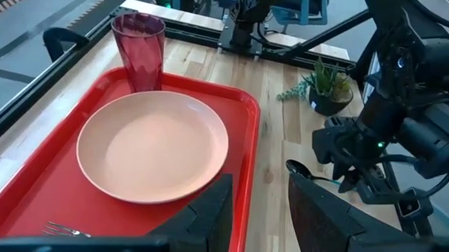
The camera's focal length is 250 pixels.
Q1. What planar nudge makes the fingers point straight at the tray located at 48,194 in cm?
A1. left by 30.4, down by 14.8

Q2. whats the distance gripper tips -> the fork located at 55,229
Answer in cm.
A2. 37.7

Q3. How far does the plate located at 152,141 sit from the gripper fingertips in cm?
A3. 40.3

Q4. Tell me the along-axis distance from the gripper's tips to the tray located at 48,194. Answer in cm.
A4. 23.2

